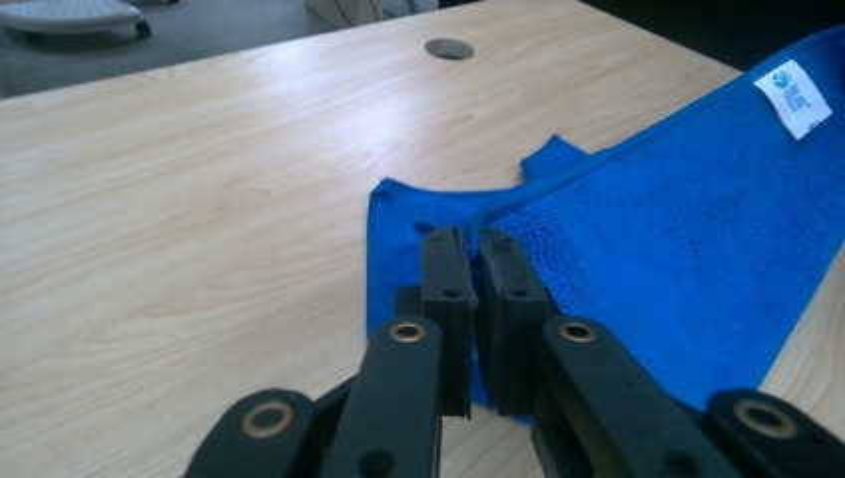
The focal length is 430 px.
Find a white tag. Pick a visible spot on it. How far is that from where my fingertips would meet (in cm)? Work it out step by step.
Where the fingertips would meet: at (459, 267), depth ≈ 11.4 cm
White tag: at (802, 108), depth ≈ 20.8 cm
Ahead = object depth - fingertip depth = 20.8 - 11.4 = 9.4 cm
Right of the fingertips ≈ 17.4 cm
Down from the fingertips ≈ -7.1 cm
Straight-line distance = √(ahead² + right² + down²) = √(9.4² + 17.4² + (-7.1)²) = 21.0 cm
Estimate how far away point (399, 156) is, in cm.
30.2
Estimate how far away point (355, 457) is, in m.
0.049
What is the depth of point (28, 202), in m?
0.244
